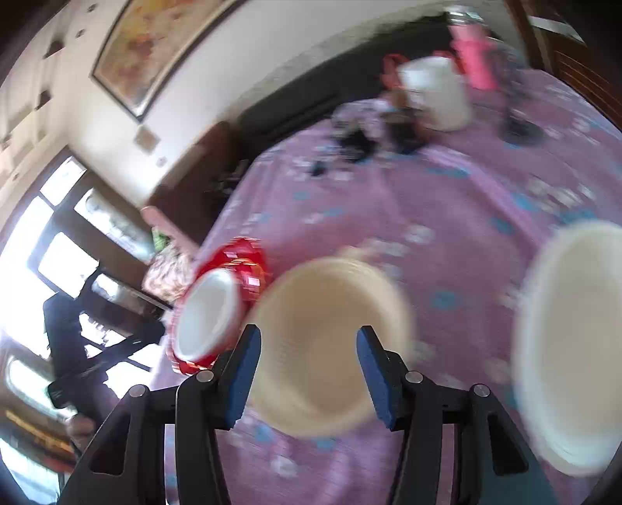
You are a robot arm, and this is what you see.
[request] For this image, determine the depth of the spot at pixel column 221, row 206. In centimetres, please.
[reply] 139.6
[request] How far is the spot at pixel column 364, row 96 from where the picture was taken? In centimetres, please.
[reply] 102.9
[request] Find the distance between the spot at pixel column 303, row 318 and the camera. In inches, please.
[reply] 9.0
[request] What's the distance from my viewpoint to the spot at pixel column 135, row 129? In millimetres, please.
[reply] 1676
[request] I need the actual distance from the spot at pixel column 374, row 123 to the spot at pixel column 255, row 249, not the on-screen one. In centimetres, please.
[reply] 27.8
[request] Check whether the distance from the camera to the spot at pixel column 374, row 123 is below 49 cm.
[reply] yes
